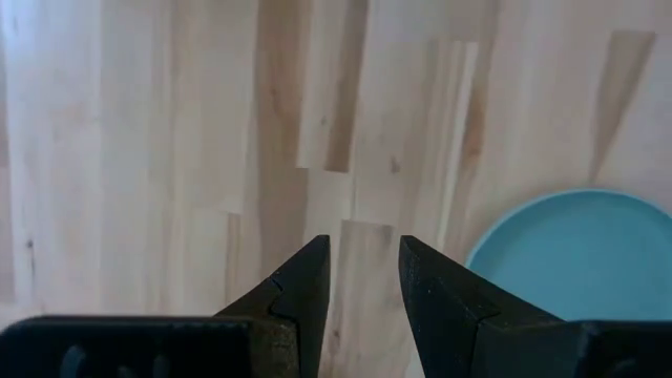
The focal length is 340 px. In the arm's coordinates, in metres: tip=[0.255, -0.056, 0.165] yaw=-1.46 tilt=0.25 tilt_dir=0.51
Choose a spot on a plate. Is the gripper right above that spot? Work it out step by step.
Plate: pixel (574, 252)
Spot straight below the gripper: (372, 190)
Error right in the picture ~ 0.167 m
Error up in the picture ~ -0.050 m
Picture right, in the arm's axes = (cos(yaw), sin(yaw)) = (cos(-1.46), sin(-1.46)) = (0.111, -0.994)
Picture up, in the arm's axes = (-sin(yaw), cos(yaw)) = (0.994, 0.111)
Move = error right * picture right + error up * picture up = 0.167 * (0.111, -0.994) + (-0.050) * (0.994, 0.111) = (-0.031, -0.172) m
Goal = tip + move = (0.255, -0.056) + (-0.031, -0.172) = (0.224, -0.228) m
Length of the move = sqrt((-0.031)**2 + (-0.172)**2) = 0.175 m
Lined up (within 0.02 m)? 0.175 >= 0.02, so no
